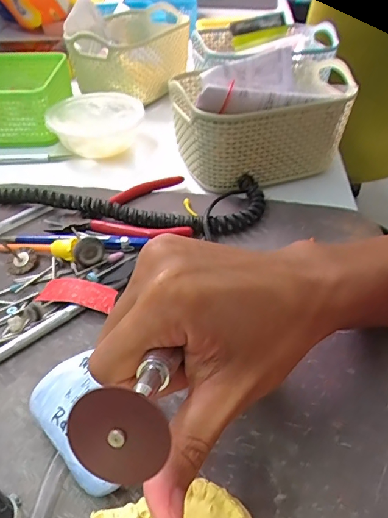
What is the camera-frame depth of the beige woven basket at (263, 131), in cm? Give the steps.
Edges: (168, 91), (358, 91)
Actual span parallel to the image plane ≈ 19.3 cm
Span in pixels = 358 - 168 = 190 px
Focal length ≈ 430 px
Distance from the camera = focal length × actual span / span in pixels = 430 × 19.3 / 190 = 43.7 cm
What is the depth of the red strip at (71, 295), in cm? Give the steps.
Edges: (44, 287), (115, 301)
Actual span parallel to the image plane ≈ 5.2 cm
Span in pixels = √((115 - 44)² + (301 - 287)²) = 72 px
Distance from the camera = focal length × actual span / span in pixels = 430 × 5.2 / 72 = 31.1 cm
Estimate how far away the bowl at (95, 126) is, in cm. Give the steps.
Edges: (45, 116), (144, 116)
Actual span parallel to the image plane ≈ 11.2 cm
Span in pixels = 144 - 45 = 99 px
Distance from the camera = focal length × actual span / span in pixels = 430 × 11.2 / 99 = 48.6 cm
